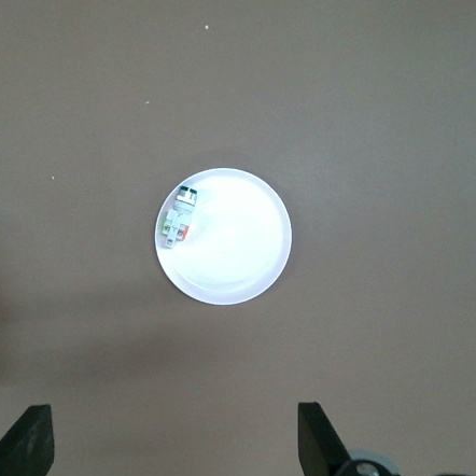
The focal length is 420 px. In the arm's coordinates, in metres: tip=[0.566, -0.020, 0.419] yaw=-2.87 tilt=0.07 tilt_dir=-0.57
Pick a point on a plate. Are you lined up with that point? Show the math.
Plate: pixel (234, 242)
Going straight down, the gripper lands at: (206, 283)
Error right in the image ≈ 0.039 m
Error up in the image ≈ 0.057 m
Image right, in the arm's axes = (cos(yaw), sin(yaw)) = (cos(-2.87), sin(-2.87)) = (-0.963, -0.268)
Image up, in the arm's axes = (-sin(yaw), cos(yaw)) = (0.268, -0.963)
Move = error right × image right + error up × image up = 0.039 × (-0.963, -0.268) + 0.057 × (0.268, -0.963) = (-0.022, -0.065) m
Target = tip + move = (0.566, -0.020) + (-0.022, -0.065) = (0.544, -0.085) m
Distance to move = √((-0.022)² + (-0.065)²) = 0.069 m
Lined up (within 0.02 m)? 0.069 ≥ 0.02, so no
